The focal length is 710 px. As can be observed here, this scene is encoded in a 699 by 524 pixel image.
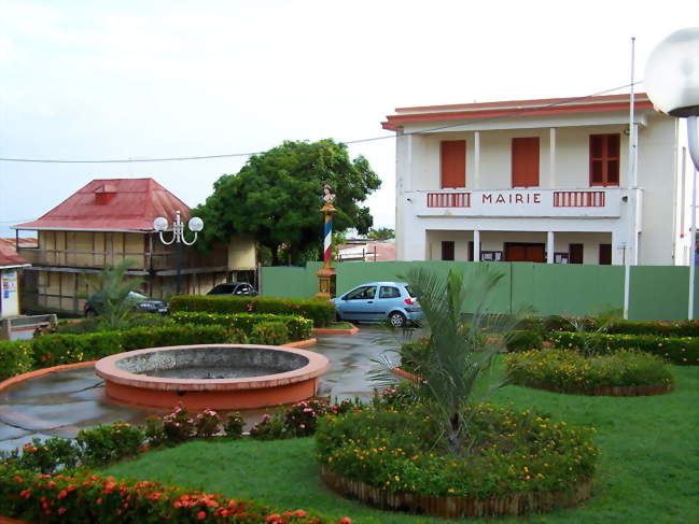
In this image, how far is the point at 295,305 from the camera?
22014 millimetres

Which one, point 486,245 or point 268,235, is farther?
point 268,235

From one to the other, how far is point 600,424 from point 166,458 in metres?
5.54

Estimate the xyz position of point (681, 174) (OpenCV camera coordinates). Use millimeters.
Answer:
(11798, -3103, 25306)

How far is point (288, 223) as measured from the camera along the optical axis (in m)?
31.4

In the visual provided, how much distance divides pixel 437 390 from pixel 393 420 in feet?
2.33

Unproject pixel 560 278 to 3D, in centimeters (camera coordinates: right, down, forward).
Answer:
(679, 52, 2288)

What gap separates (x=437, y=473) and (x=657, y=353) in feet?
33.2

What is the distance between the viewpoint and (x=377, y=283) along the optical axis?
77.4ft

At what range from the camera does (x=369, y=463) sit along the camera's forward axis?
21.5 feet

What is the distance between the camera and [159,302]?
95.6 feet

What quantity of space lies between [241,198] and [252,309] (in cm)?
1114

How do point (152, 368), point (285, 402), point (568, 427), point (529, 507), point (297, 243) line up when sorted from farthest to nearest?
point (297, 243) > point (152, 368) > point (285, 402) > point (568, 427) > point (529, 507)

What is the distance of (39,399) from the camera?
39.2ft

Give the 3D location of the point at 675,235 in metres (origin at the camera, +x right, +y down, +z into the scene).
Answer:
(11.43, -0.94, 24.93)

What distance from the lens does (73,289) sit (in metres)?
37.5

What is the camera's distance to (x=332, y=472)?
696 centimetres

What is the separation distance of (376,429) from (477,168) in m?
20.0

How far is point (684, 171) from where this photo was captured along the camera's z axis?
25.8 m

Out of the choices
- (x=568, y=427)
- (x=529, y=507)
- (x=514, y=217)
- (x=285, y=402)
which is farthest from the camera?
(x=514, y=217)

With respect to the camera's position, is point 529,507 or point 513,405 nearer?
point 529,507

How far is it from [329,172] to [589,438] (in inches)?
1039

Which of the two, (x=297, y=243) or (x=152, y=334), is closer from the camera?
(x=152, y=334)
